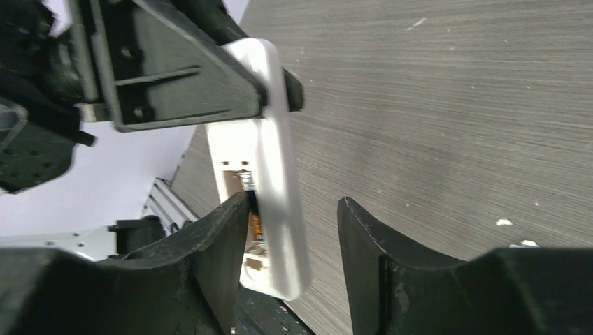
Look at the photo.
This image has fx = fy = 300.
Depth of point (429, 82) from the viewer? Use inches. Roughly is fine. About 13 in
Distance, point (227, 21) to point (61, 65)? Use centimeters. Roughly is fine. About 12 cm
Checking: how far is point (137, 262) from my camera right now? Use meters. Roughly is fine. About 0.06 m
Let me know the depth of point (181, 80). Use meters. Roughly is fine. About 0.14 m
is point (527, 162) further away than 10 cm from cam Yep
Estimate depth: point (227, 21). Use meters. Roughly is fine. About 0.16 m
